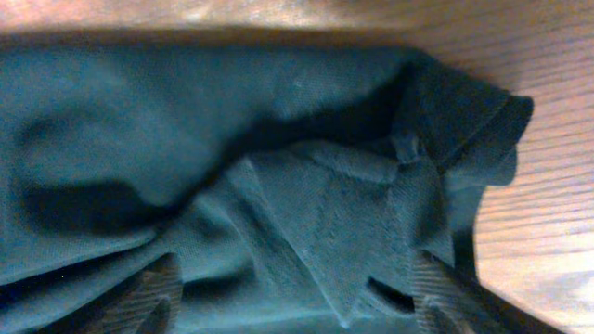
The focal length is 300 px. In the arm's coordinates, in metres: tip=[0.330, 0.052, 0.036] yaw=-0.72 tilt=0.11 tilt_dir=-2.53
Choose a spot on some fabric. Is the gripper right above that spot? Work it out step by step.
Fabric: pixel (290, 165)
Where the gripper would land: (296, 202)
Gap right in the image ~ -0.003 m
Gap up in the image ~ 0.014 m
Image right, in the arm's axes = (cos(yaw), sin(yaw)) = (cos(-0.72), sin(-0.72)) = (0.752, -0.659)
Image up, in the arm's axes = (-sin(yaw), cos(yaw)) = (0.659, 0.752)
Move = gap right * image right + gap up * image up = -0.003 * (0.752, -0.659) + 0.014 * (0.659, 0.752) = (0.007, 0.013) m
New position = tip + move = (0.330, 0.052) + (0.007, 0.013) = (0.337, 0.065) m
Distance to move = sqrt(0.007**2 + 0.013**2) = 0.015 m
Lined up (within 0.02 m)? 0.015 < 0.02, so yes
